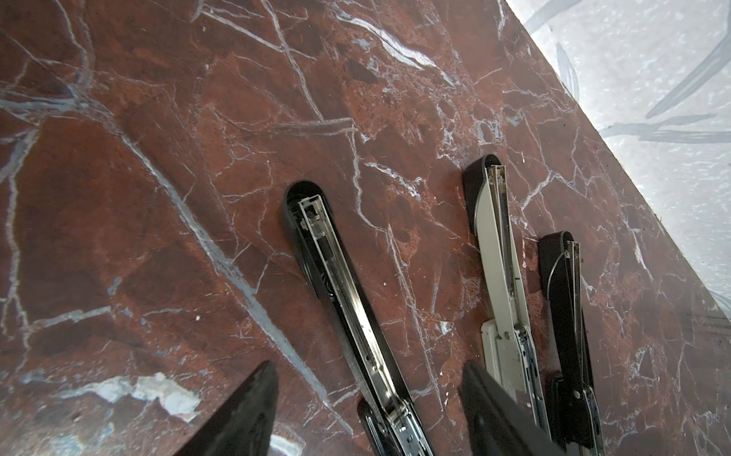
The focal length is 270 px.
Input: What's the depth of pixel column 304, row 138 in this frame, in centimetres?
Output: 18.7 centimetres
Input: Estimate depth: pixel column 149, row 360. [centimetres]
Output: 13.6 centimetres
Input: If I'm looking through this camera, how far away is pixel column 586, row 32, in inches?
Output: 13.5 inches
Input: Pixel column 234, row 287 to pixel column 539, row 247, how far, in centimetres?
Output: 29.7 centimetres
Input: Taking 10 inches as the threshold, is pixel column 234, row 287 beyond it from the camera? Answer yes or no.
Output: No
